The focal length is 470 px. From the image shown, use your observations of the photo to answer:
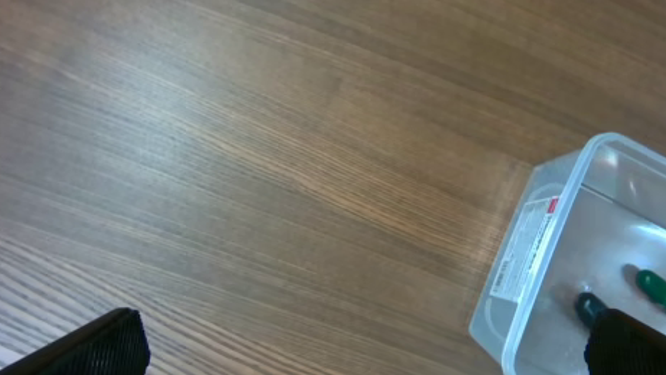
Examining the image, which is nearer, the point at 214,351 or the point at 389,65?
the point at 214,351

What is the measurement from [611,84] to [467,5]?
0.507ft

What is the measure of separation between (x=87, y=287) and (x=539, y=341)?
0.365 meters

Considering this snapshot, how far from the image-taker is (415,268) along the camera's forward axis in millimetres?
387

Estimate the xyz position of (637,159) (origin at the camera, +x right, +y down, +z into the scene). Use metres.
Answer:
(0.208, -0.019, 0.301)

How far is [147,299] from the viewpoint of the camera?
37.3 cm

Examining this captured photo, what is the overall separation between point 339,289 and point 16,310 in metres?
0.239

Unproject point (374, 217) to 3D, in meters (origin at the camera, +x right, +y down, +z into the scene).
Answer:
(0.035, 0.024, 0.388)

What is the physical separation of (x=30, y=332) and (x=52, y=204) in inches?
3.73

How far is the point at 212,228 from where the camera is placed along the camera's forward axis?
0.379 m

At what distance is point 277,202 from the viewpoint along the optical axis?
1.260 ft

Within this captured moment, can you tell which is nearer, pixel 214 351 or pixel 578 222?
pixel 214 351

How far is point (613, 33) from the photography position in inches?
16.32

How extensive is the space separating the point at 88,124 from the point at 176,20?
0.108 m

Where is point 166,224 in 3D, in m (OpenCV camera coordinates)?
(-0.128, 0.028, 0.378)

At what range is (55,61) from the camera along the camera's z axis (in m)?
0.382

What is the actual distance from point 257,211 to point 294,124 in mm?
77

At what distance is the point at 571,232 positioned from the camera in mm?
398

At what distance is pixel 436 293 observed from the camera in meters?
0.386

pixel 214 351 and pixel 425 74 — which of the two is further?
pixel 425 74

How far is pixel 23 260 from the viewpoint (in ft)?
1.213
